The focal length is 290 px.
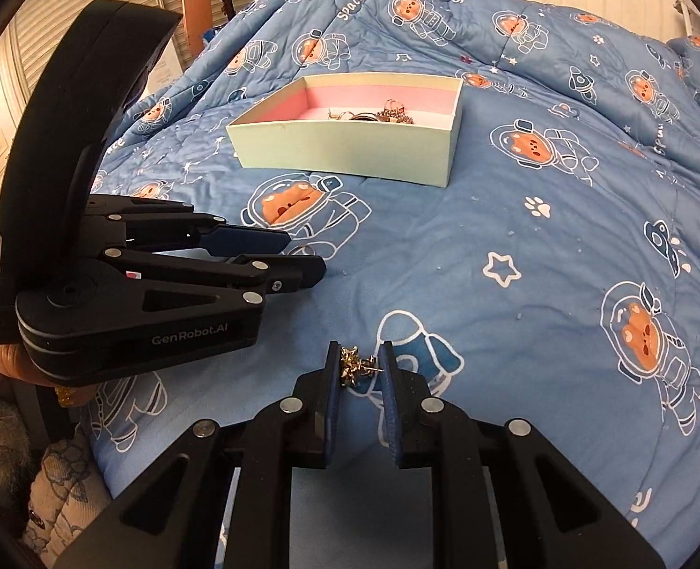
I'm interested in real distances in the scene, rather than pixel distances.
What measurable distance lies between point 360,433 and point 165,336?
0.08m

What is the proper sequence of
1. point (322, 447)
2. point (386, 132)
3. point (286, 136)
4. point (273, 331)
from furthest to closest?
point (286, 136) > point (386, 132) > point (273, 331) > point (322, 447)

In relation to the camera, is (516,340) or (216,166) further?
(216,166)

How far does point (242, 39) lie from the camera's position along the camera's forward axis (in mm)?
390

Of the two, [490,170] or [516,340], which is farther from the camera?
[490,170]

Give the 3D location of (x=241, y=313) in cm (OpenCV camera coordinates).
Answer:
(-3.5, 0.9, 8.8)

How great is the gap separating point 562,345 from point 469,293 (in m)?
0.06

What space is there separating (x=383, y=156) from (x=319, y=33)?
1.290 ft

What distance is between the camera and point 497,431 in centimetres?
7.0

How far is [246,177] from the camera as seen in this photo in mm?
238

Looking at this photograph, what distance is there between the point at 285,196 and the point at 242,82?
1.302 ft

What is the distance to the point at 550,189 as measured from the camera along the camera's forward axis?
174 millimetres

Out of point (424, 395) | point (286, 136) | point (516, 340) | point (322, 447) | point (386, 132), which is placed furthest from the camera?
point (286, 136)

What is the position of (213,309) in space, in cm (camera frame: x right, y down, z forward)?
(-4.1, 0.8, 8.0)

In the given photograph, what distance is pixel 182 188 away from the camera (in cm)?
24.5

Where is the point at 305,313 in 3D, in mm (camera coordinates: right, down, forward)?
(-22, 14, 142)

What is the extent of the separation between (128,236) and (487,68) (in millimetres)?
539

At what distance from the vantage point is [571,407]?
91mm

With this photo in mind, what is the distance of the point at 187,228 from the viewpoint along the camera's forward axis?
0.13m

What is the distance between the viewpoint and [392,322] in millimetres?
132

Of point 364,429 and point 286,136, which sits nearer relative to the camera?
point 364,429

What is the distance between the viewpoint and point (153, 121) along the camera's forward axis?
15.64 inches

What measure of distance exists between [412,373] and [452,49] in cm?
52.4
